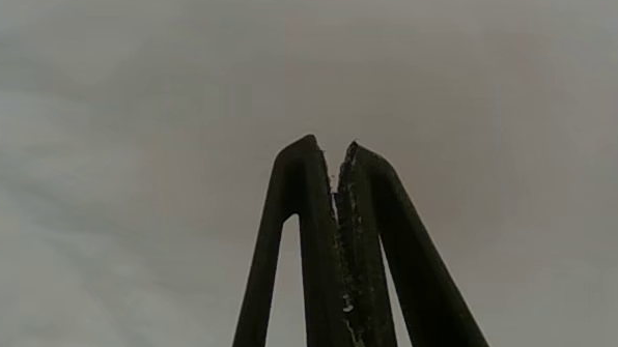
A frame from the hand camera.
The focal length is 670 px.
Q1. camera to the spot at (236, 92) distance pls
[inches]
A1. 6.1

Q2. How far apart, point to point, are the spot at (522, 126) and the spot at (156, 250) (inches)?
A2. 3.7

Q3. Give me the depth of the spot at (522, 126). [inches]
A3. 6.2

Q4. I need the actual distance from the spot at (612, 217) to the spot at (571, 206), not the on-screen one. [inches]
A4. 0.4

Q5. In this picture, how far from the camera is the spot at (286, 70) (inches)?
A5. 6.0

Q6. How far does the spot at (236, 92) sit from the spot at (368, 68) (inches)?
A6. 1.2

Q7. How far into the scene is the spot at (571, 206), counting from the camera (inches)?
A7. 6.5

